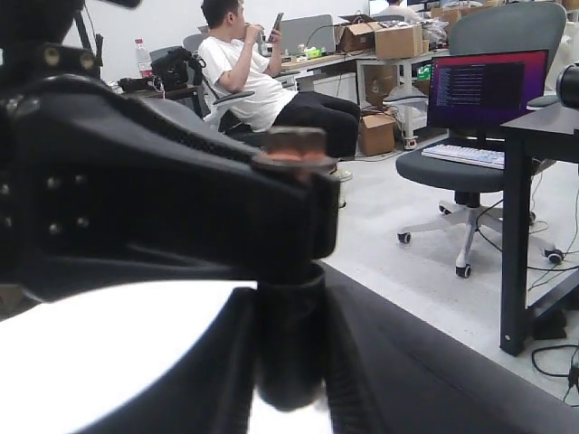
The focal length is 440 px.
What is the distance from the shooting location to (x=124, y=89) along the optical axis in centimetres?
200.0

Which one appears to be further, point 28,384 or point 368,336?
point 28,384

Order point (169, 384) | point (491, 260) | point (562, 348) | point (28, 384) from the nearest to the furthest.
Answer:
point (169, 384) → point (28, 384) → point (562, 348) → point (491, 260)

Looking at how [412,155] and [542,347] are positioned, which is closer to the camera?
[542,347]

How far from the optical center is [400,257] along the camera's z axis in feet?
6.67

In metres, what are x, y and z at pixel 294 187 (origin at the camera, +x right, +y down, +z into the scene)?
(0.001, -0.002, 0.098)

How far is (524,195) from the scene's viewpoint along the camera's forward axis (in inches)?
47.99

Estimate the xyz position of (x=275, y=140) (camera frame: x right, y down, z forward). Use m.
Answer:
(-0.004, -0.013, 0.104)

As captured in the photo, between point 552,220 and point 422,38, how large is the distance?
191.4 cm

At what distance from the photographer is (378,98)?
11.863ft

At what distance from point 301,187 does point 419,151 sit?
1.95 m

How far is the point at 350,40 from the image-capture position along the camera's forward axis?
354.3cm

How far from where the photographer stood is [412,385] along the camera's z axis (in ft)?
0.24

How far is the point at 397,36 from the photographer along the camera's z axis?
10.698 feet

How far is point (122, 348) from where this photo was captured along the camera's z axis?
520mm

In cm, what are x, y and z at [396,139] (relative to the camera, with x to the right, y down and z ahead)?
(82.0, -44.3, 344.0)

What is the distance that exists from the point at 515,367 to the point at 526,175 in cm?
62.4

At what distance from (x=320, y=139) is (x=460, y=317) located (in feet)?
5.56

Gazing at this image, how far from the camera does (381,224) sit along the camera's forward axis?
7.691 ft

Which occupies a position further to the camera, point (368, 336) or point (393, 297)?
point (393, 297)

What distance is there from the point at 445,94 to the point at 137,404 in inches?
82.89

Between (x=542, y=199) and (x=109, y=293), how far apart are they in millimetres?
2291

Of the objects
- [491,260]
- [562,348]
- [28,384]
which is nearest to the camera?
[28,384]
